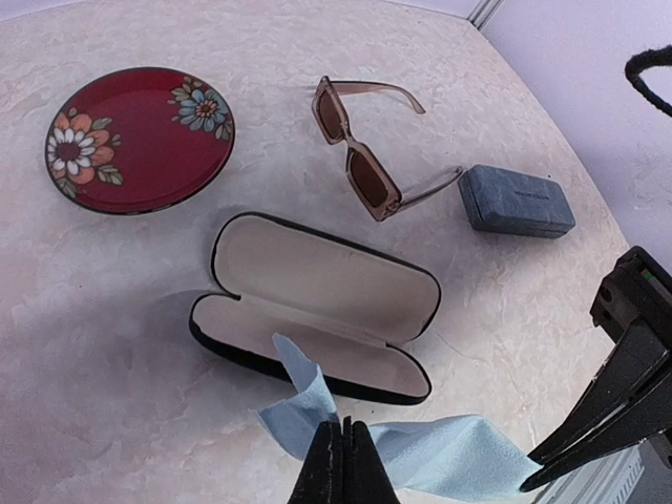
- please estimate depth for the surface at (91, 143)
No need to be exact. Reply in plain English.
- Seen from the camera, the surface at (91, 143) lies at a depth of 10 in.
- Which one is less deep in the scene, the surface at (553, 72) or the surface at (225, 337)? Reply in plain English.
- Comparing the surface at (553, 72) with the surface at (225, 337), the nearer to the camera is the surface at (225, 337).
- Tell me how far into the scene the surface at (55, 337) sits, measured from the camera. No need to be exact. Reply in plain English.
- Looking through the camera, the surface at (55, 337) is about 7 in away.
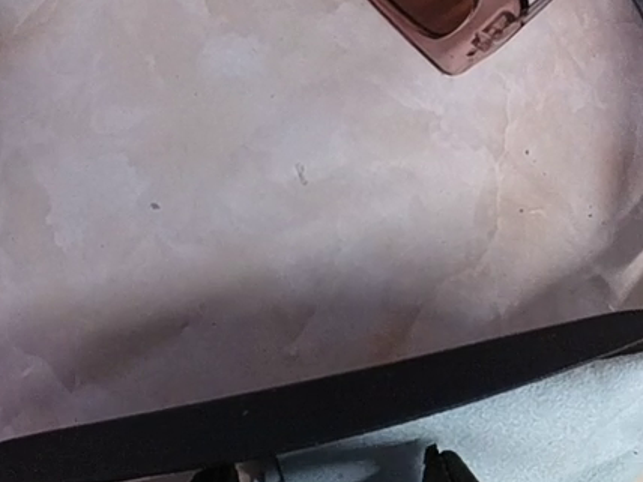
- please estimate depth for the surface at (178, 162)
No need to be exact. Reply in plain English.
- Seen from the camera, the surface at (178, 162) lies at a depth of 5 in.
- Tell me how far into the scene the surface at (332, 275) sits, measured from the camera. No need to be exact. Reply in plain English.
- Looking through the camera, the surface at (332, 275) is about 5 in away.
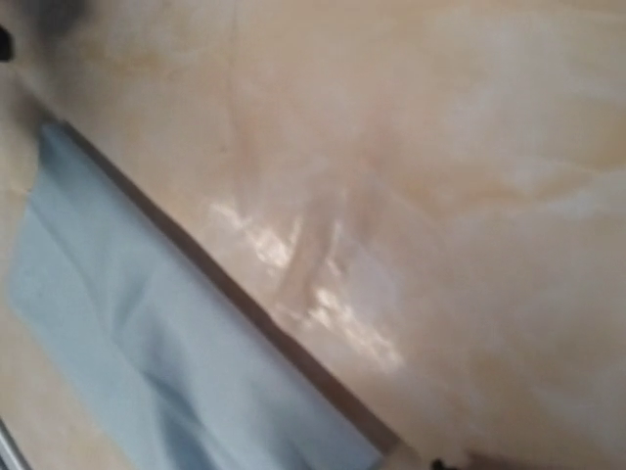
- please estimate depth for the surface at (237, 197)
No need to be exact. Reply in plain English.
- Seen from the camera, the surface at (237, 197) lies at a depth of 5 in.
- Tell me how far into the scene the surface at (451, 380) sits, measured from the camera. No need to be exact. Reply in plain English.
- Looking through the camera, the surface at (451, 380) is about 4 in away.
